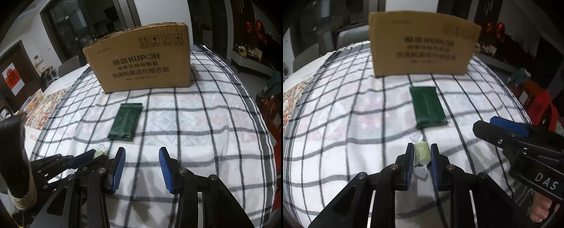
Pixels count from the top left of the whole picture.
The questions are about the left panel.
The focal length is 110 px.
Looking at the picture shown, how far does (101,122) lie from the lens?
0.763ft

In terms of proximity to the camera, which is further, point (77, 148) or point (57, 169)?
point (77, 148)

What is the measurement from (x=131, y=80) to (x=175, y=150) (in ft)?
0.616

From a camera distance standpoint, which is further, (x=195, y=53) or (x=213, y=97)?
(x=195, y=53)

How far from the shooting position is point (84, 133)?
0.742 feet

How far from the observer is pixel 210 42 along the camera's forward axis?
2.063m

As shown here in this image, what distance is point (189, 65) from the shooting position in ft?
0.616

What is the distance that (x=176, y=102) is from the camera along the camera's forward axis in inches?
8.55

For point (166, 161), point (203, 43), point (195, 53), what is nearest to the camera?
point (166, 161)

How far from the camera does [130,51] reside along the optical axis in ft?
0.608

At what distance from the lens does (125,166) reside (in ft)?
0.523

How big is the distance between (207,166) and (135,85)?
233 millimetres

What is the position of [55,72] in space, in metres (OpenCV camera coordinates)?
(-1.766, -0.982, 1.495)

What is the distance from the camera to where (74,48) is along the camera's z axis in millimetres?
1278

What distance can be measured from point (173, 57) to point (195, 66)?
17.0cm

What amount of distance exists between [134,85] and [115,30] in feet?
12.559

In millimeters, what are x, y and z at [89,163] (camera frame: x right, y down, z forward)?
(-72, 59, 129)
